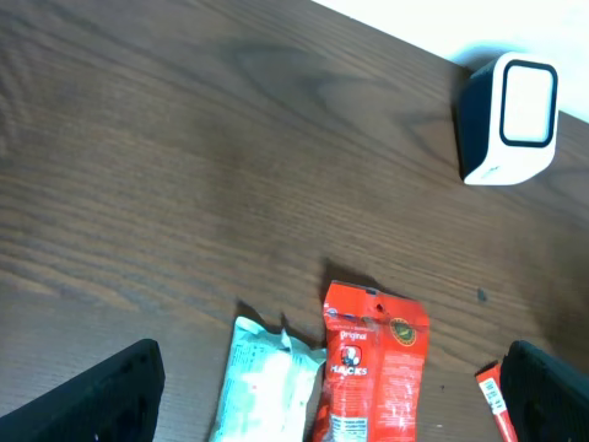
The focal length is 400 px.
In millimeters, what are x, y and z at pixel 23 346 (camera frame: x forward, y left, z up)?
(310, 199, -93)

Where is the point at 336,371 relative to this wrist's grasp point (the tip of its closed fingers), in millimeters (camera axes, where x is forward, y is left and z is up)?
(230, -28, -90)

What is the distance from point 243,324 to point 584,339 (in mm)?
401

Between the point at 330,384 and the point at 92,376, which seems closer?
the point at 92,376

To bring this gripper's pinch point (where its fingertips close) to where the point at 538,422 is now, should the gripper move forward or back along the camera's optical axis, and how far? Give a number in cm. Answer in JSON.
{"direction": "back", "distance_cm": 1.8}

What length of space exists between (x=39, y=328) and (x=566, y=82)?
0.597 meters

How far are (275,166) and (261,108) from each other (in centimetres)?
6.0

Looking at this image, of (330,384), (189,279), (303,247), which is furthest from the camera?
(303,247)

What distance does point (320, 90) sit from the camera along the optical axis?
1.364 ft

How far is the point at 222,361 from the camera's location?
0.340 metres

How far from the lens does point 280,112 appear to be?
39.9 cm

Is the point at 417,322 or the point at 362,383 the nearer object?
the point at 362,383

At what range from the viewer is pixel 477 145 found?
40.2 cm

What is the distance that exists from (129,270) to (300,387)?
168 mm

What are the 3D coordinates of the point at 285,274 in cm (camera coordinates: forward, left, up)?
(36.8, 0.8, -4.9)

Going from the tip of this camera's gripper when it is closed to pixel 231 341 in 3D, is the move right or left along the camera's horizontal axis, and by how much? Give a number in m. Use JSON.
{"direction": "left", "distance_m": 0.061}

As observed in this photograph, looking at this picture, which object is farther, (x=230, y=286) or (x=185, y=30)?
(x=185, y=30)

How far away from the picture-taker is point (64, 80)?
13.99 inches

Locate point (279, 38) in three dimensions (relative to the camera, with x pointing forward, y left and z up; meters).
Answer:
(0.416, 0.015, 0.189)

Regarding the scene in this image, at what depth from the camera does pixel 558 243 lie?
0.456m

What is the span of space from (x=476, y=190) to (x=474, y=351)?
0.177 meters

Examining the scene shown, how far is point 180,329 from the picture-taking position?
0.338m

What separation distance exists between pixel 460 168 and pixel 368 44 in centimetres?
17.5

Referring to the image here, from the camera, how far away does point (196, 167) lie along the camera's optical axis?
36.8 cm

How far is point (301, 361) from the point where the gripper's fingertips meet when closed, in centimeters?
24.3

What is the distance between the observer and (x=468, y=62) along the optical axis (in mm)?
467

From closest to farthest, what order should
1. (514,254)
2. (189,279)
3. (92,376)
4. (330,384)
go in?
(92,376) → (330,384) → (189,279) → (514,254)
